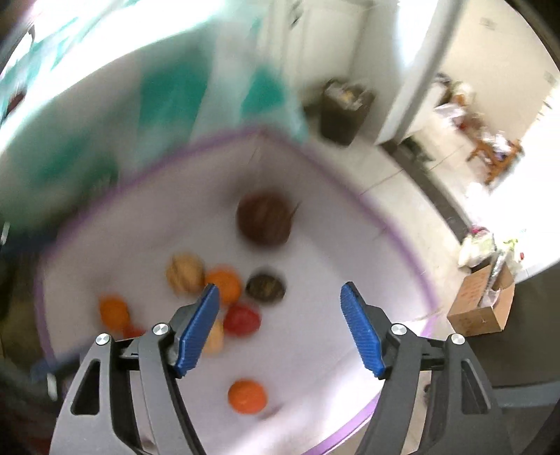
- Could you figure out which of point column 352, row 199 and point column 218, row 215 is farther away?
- Point column 218, row 215
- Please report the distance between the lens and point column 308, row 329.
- 0.221 m
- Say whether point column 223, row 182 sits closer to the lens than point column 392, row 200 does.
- Yes
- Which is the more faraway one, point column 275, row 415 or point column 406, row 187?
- Point column 406, row 187
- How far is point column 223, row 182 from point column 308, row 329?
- 0.185 m
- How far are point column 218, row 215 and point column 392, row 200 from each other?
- 0.851 m
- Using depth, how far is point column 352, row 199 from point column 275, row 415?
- 0.241 m
